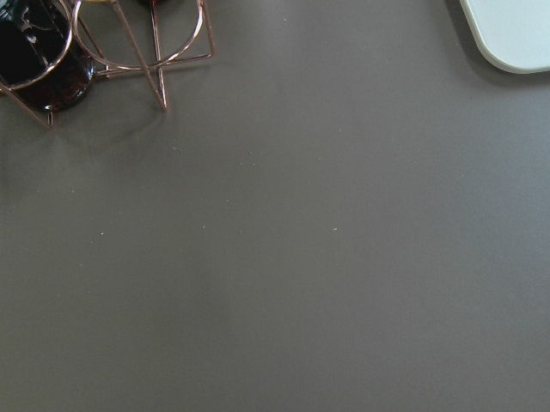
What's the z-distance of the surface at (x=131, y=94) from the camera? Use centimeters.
32.1 centimeters.

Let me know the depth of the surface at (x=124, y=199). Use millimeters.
295 millimeters.

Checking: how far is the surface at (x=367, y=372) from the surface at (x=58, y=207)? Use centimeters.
24.7 centimeters.

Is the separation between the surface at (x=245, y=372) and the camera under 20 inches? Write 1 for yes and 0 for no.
1

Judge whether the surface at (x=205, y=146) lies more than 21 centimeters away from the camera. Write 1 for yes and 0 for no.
1

